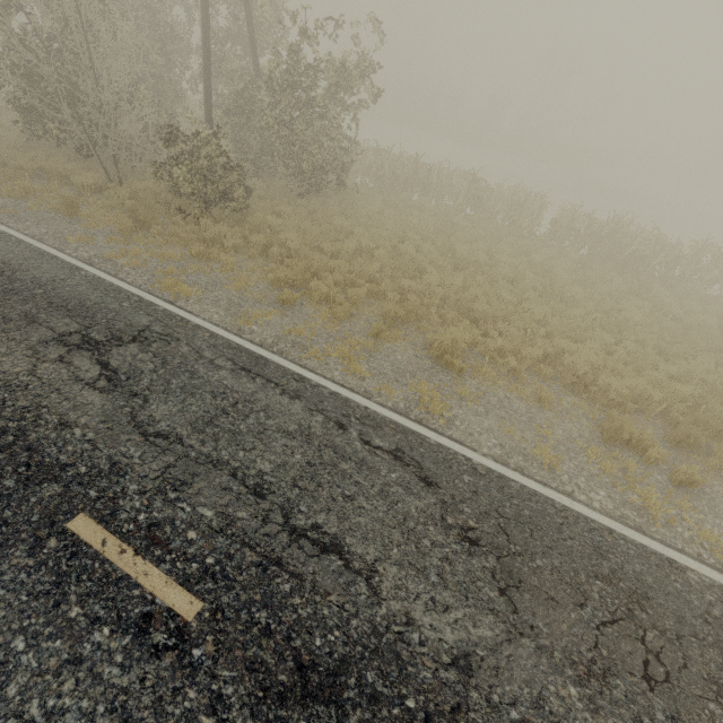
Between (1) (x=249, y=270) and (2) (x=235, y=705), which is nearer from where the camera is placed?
(2) (x=235, y=705)

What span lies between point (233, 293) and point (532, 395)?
275 inches

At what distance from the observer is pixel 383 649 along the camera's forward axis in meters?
3.51

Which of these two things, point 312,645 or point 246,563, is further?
point 246,563

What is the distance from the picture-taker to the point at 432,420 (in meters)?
6.34

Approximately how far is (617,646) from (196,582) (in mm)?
4516

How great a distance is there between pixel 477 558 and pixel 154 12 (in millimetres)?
21729

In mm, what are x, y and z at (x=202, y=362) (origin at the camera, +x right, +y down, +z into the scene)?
(-2739, 10, 6238)

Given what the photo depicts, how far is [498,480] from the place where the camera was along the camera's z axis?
17.7 ft

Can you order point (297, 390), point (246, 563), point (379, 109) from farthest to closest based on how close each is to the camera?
point (379, 109), point (297, 390), point (246, 563)

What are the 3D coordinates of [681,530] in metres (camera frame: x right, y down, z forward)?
(4.84, 2.55, 5.46)

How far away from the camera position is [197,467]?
4652 mm

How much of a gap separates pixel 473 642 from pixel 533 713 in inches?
26.8

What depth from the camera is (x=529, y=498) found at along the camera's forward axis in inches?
206

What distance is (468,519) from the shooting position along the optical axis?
4.78 m

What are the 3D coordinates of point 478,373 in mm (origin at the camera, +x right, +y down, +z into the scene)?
(2483, 252, 7676)

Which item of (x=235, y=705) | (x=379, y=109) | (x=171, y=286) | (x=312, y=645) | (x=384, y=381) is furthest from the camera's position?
(x=379, y=109)

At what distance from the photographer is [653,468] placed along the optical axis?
6.38 metres

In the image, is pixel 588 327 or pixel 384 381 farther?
pixel 588 327

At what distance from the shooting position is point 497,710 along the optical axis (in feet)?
10.8

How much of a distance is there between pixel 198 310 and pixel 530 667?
7.77m
